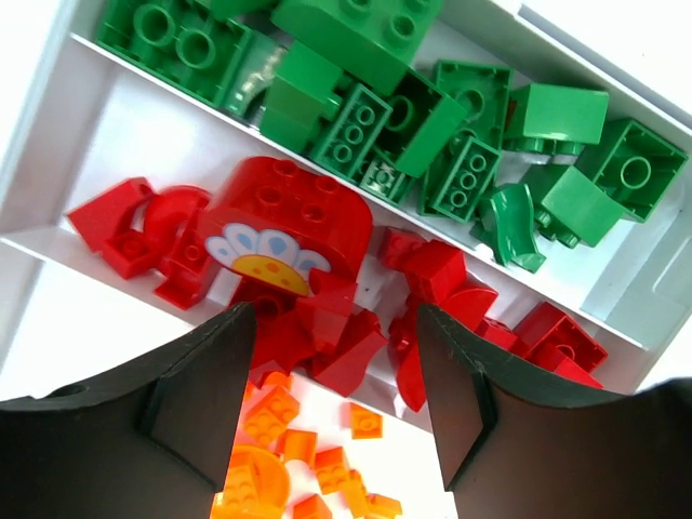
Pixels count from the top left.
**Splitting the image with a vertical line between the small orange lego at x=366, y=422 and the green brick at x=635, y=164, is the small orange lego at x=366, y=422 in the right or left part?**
Left.

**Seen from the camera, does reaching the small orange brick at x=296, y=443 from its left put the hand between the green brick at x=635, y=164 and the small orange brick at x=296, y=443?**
No.

